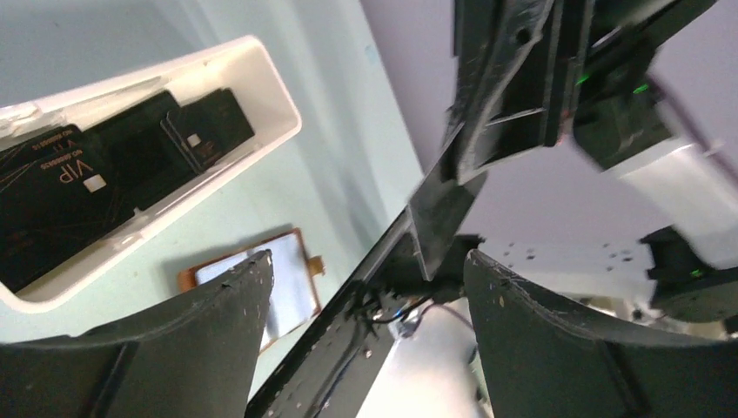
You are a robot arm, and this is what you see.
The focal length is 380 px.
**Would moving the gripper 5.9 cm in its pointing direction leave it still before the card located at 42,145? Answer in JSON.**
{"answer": true}

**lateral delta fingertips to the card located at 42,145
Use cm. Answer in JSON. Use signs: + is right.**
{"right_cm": -20.5}

